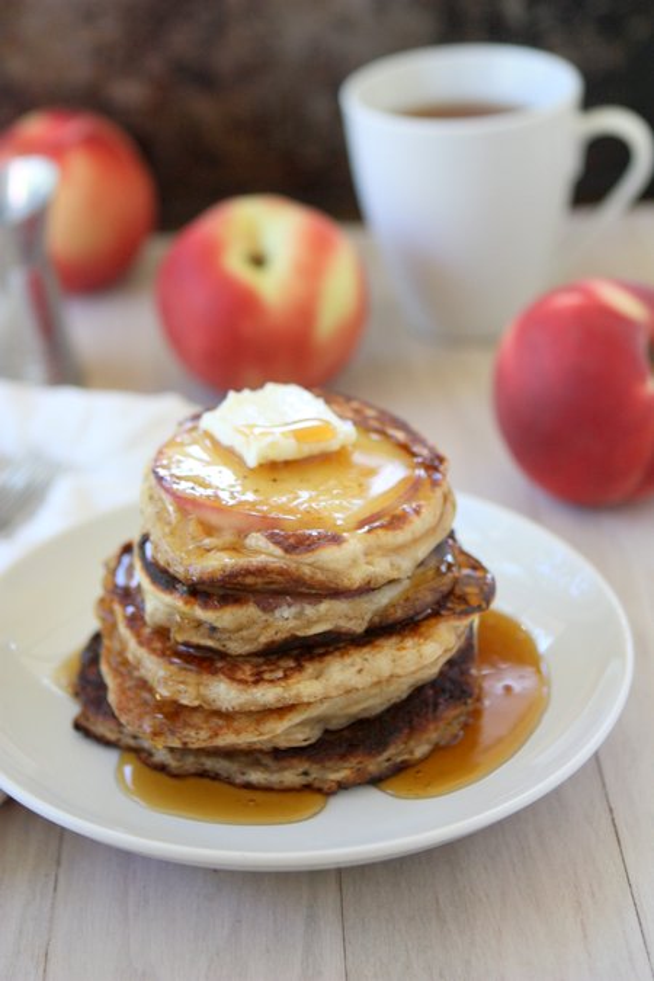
- How wide does the hand have to open to take the yellow and red peach near <262, 294>? No need to be exact.
- 7 cm
- How long is the top pancake near <307, 542> please? No need to be exact.
- 7 cm
- Report the longest visible dimension of the pancake near <316, 759>. No need to be exact.
- 10 cm
- I want the one farther from the camera, the pancake near <316, 759> or the yellow and red peach near <262, 294>.
- the yellow and red peach
- Estimate depth: the top pancake near <307, 542>. No need to be exact.
- 48 cm
